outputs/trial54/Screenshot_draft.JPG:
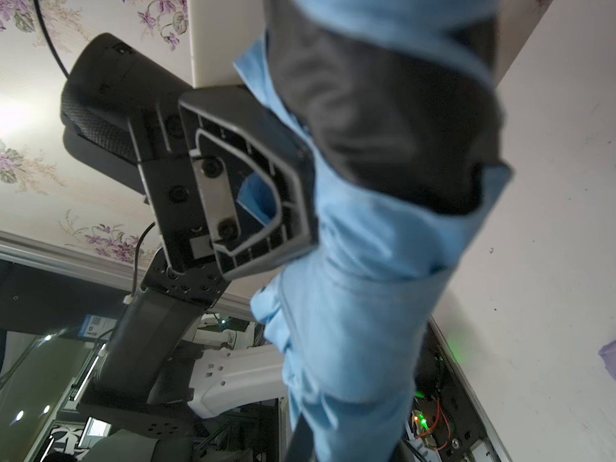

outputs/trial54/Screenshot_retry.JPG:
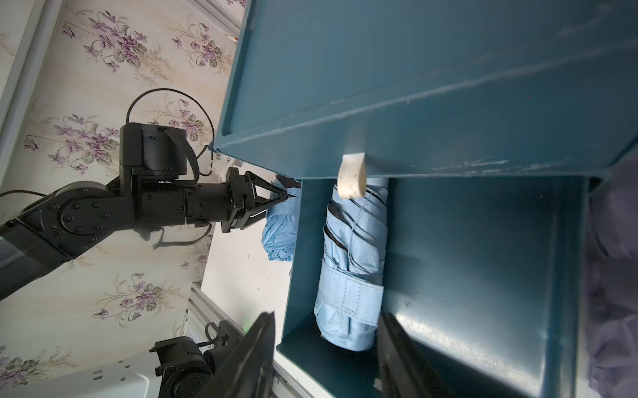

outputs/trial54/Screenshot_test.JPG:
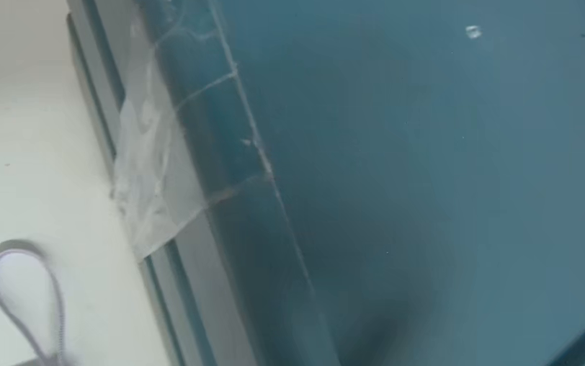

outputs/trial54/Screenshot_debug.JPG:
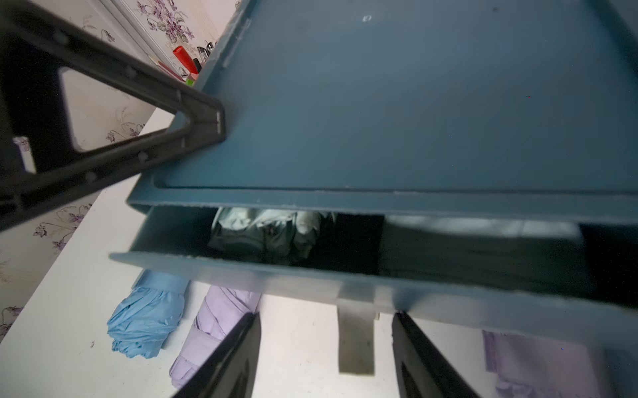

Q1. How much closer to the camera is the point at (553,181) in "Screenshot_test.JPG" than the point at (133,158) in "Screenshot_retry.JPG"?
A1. 109 millimeters

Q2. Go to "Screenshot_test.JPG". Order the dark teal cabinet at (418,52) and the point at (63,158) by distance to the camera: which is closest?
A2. The dark teal cabinet at (418,52)

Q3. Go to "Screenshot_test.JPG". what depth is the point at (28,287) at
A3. 298 millimeters

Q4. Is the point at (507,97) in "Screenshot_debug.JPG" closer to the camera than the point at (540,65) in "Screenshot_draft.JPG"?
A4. Yes

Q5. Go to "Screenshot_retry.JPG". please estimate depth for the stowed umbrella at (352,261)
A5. 185 millimeters

